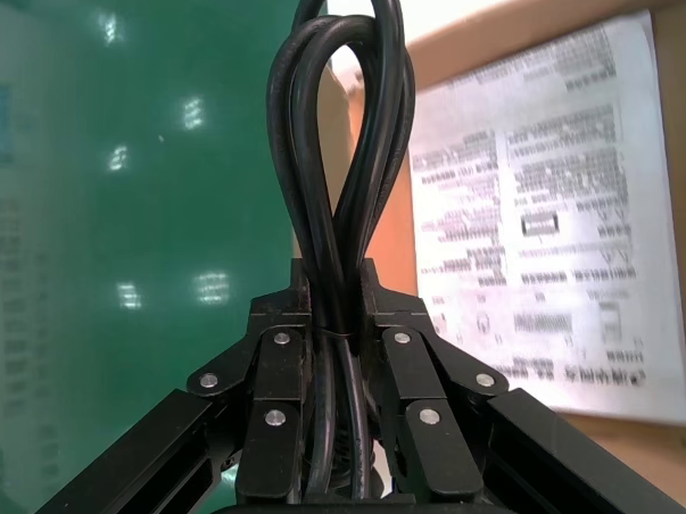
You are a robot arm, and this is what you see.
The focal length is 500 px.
What's the z-distance of the point at (622,102) from the camera in mm? -> 275 mm
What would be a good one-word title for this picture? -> Cable
the depth at the sheet seen at (551,213) in mm? -> 296 mm
What's farther from the viewpoint: the point at (286,423) or the point at (540,299)? -> the point at (540,299)
what is distance of the point at (672,280) to the camera
Measure in mm. -> 260 mm
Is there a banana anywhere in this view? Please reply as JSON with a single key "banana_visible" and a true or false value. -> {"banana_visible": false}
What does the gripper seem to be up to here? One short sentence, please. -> It seems to be picking up or holding a bundled black cable.
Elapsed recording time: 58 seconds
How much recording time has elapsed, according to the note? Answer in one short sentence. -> The elapsed recording time is 58 seconds.
